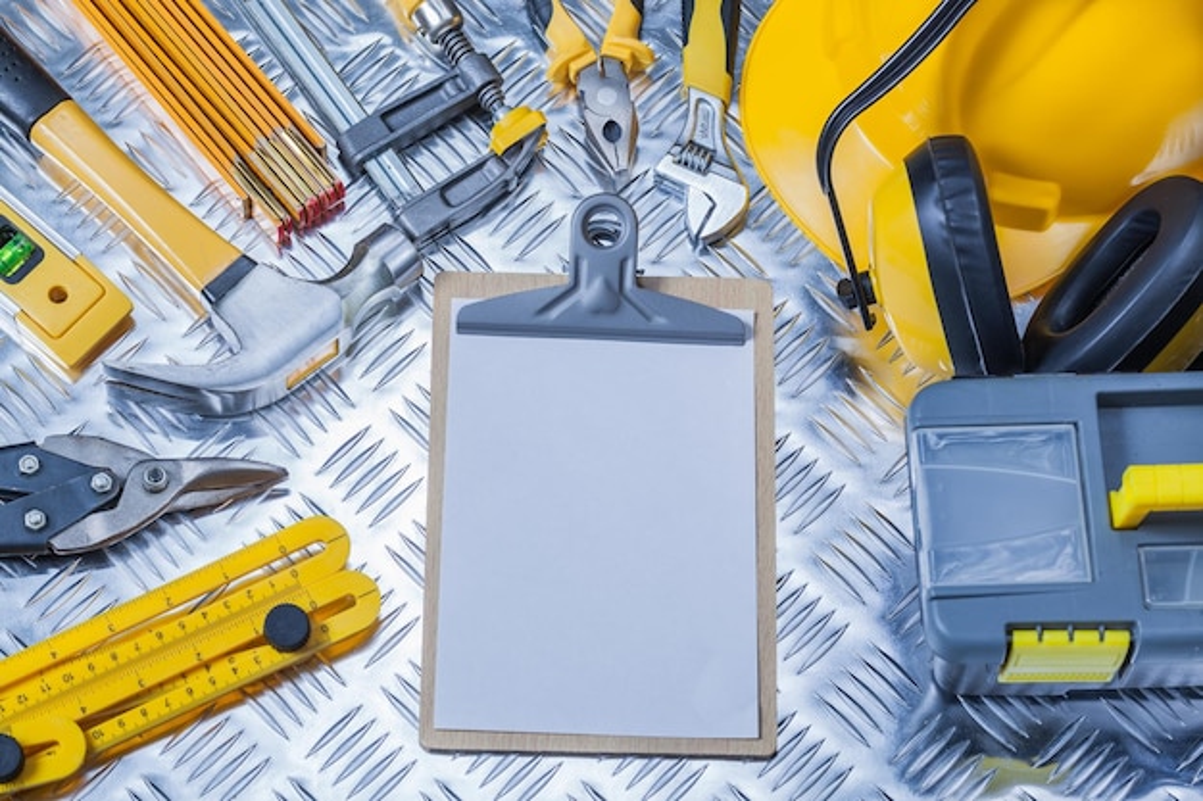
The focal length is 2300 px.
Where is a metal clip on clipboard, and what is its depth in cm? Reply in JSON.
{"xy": [602, 294], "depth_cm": 106.8}
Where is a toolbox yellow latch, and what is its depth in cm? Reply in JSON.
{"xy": [1065, 655], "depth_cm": 95.3}
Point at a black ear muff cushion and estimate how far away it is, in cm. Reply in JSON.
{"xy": [963, 258], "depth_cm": 97.2}
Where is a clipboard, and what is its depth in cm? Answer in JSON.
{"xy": [604, 525], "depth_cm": 105.5}
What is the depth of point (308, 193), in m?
1.097
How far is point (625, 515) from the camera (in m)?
1.057
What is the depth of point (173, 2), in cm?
111.1
